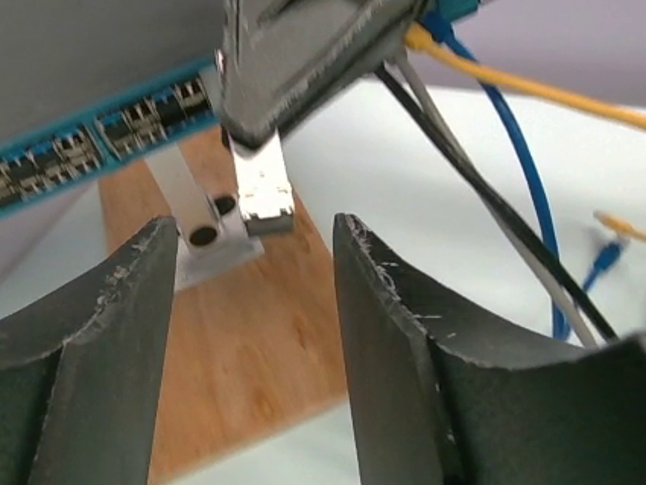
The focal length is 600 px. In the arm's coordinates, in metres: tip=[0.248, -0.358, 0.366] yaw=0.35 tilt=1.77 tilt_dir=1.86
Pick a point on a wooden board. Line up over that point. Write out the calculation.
Wooden board: pixel (253, 362)
Going straight down, the gripper lands at: (294, 329)
Gap right in the picture ≈ -0.100 m
Gap up in the picture ≈ 0.184 m (measured parallel to the ground, though from here the point appears below the landing spot)
Picture right, in the arm's axes = (cos(yaw), sin(yaw)) = (cos(0.35), sin(0.35)) = (0.939, 0.343)
Picture up, in the arm's axes = (-sin(yaw), cos(yaw)) = (-0.343, 0.939)
Move = gap right × picture right + gap up × picture up = -0.100 × (0.939, 0.343) + 0.184 × (-0.343, 0.939) = (-0.157, 0.138) m
Target = tip + move = (0.248, -0.358) + (-0.157, 0.138) = (0.091, -0.220) m
Distance to move = √((-0.157)² + 0.138²) = 0.209 m
Already lined up (within 0.02 m)? 0.209 ≥ 0.02, so no
